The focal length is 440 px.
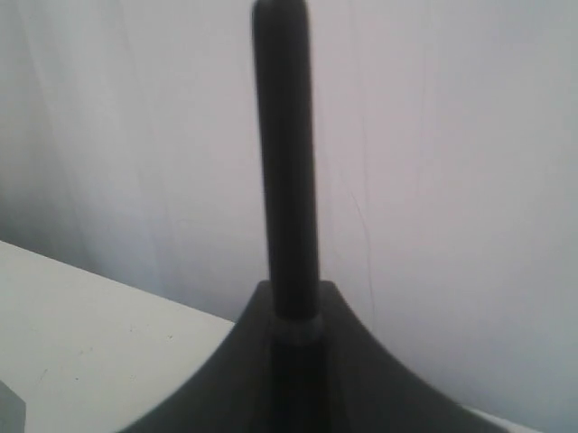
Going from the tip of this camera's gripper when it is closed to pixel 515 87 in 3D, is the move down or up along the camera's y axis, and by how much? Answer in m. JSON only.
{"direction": "up", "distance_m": 0.116}

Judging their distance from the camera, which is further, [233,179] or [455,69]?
[233,179]

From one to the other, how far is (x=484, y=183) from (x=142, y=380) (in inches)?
13.80

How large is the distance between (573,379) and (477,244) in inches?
5.60

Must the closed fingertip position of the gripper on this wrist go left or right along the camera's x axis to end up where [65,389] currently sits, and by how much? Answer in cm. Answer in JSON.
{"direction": "left", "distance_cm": 20.4}

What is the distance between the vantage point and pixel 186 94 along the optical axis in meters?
0.538

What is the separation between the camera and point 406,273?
44.9cm

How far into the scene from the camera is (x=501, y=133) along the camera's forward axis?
1.157ft

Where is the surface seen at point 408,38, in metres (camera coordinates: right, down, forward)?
(0.099, -0.130, 0.367)

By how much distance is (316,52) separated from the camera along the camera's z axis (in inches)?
16.54

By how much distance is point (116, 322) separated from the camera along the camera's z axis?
0.499 metres

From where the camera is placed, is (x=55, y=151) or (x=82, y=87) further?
(x=55, y=151)

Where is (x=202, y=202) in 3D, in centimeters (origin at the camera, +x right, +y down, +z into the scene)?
(-11.3, 0.7, 59.1)

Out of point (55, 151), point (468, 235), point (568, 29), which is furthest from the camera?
point (55, 151)

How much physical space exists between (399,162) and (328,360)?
1.152 feet

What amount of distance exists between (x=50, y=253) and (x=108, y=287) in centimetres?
44.2

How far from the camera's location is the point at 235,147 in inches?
20.56

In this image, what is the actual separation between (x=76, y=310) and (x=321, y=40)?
1.345 feet

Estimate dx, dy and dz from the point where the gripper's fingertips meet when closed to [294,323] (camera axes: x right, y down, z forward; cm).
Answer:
(0.0, -0.7, -2.8)

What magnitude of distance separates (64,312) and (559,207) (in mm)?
519

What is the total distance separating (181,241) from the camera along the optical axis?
0.649m

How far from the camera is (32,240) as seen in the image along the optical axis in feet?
3.117

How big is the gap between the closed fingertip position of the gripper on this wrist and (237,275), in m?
0.492

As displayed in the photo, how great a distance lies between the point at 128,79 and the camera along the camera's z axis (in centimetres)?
59.0

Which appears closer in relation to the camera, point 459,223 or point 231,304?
point 459,223

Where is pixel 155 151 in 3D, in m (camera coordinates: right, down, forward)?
(-0.180, -0.063, 0.609)

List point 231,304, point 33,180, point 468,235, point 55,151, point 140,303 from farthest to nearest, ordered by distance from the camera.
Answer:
point 33,180, point 55,151, point 231,304, point 140,303, point 468,235
